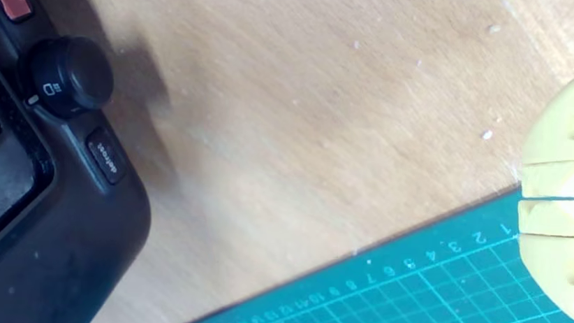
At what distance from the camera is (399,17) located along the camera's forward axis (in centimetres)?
24.4

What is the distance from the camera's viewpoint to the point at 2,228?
0.20 metres

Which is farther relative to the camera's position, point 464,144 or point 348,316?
point 348,316

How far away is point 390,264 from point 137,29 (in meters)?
0.20

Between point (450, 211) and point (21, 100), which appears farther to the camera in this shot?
point (450, 211)

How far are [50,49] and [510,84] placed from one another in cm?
20.5

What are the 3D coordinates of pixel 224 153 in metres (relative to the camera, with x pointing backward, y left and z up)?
(-0.310, 0.037, 0.005)

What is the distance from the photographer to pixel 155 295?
0.41 meters

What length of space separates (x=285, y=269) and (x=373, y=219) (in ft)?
0.25

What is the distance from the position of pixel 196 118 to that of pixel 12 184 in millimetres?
115

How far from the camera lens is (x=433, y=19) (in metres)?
0.24

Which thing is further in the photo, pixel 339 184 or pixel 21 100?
pixel 339 184

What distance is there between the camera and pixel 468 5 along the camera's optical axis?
234 mm

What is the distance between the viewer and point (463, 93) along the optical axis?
0.836ft

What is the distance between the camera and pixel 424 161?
0.913ft

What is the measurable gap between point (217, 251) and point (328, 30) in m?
0.17

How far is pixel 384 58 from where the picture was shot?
0.26 meters

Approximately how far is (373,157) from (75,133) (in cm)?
15.4

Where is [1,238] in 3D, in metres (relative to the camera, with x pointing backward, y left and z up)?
(-0.199, 0.115, -0.031)

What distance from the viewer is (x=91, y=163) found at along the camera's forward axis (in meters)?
0.25

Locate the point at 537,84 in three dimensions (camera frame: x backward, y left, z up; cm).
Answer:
(-24.4, -10.9, 3.3)
